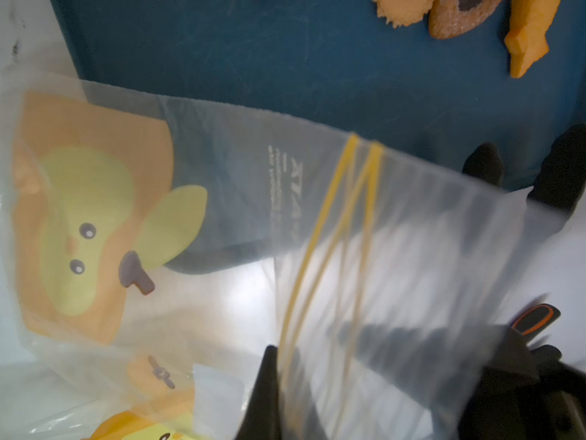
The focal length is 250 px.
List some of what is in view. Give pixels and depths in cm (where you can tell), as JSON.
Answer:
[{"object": "blue tray", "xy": [312, 76], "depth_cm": 15.7}, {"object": "clear resealable bag", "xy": [198, 213]}]

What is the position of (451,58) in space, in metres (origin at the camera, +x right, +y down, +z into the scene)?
(0.113, -0.108, 0.180)

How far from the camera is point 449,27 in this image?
6.49 inches

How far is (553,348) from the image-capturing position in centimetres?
33.7

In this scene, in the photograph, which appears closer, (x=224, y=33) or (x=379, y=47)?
(x=224, y=33)

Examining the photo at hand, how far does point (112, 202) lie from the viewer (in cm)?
14.8

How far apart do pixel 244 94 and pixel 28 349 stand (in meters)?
0.219

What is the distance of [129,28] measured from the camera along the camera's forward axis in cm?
12.5

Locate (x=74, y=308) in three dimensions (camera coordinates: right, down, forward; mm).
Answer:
(-148, 56, 159)

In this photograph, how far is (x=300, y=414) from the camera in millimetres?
64

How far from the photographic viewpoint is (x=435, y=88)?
0.183m

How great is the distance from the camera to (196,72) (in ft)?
0.455

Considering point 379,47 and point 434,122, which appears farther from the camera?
point 434,122

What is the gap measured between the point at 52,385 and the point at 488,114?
0.390 metres

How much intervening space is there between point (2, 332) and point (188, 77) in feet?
0.649

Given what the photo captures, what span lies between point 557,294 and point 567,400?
268 mm

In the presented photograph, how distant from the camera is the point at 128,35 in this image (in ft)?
0.411

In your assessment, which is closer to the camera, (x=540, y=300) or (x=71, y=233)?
(x=71, y=233)
